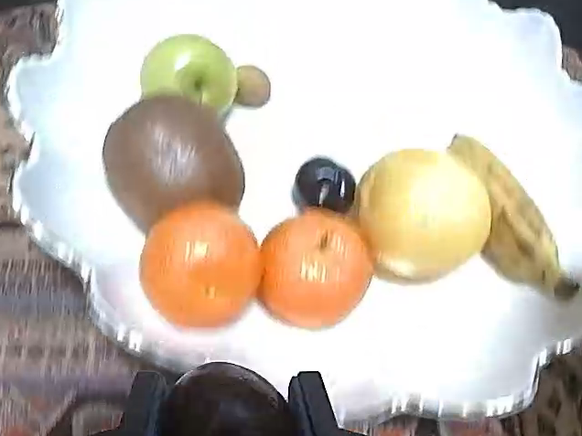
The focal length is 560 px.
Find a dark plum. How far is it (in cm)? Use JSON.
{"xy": [323, 185], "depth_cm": 24.2}
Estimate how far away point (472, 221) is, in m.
0.21
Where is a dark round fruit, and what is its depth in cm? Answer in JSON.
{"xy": [230, 425], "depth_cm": 10.6}
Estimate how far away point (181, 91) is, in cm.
25.1
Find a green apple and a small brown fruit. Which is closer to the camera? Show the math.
Green apple: at (188, 70), depth ~ 25.0 cm
Small brown fruit: at (254, 84), depth ~ 28.1 cm
Depths: 25.0 < 28.1
Closer: green apple
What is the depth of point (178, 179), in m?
0.22
